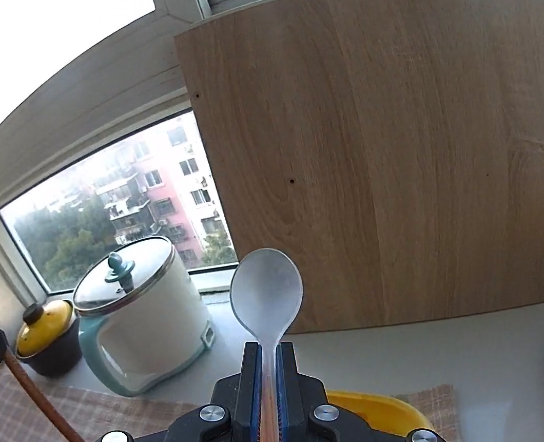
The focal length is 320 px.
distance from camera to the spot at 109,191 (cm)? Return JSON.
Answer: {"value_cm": 53.2}
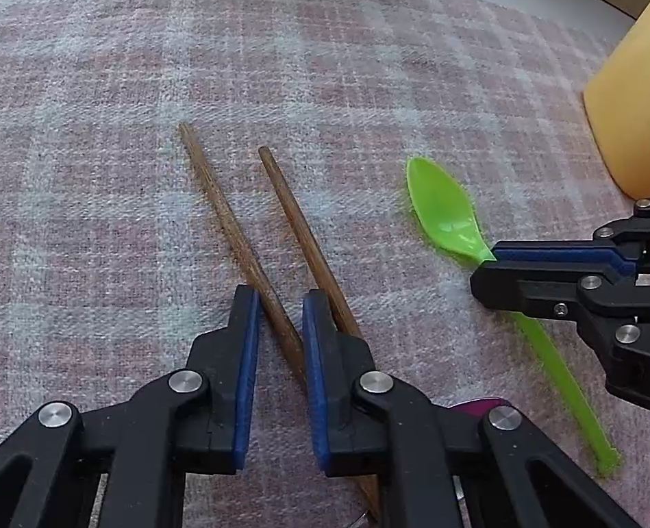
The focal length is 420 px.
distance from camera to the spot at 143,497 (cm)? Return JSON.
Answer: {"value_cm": 5.2}
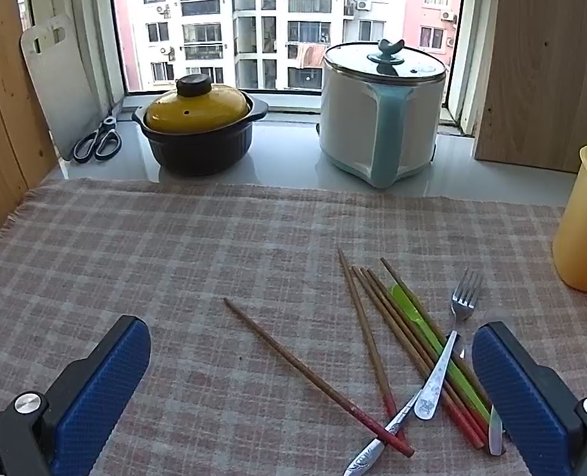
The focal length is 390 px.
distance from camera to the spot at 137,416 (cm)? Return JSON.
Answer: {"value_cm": 27.4}
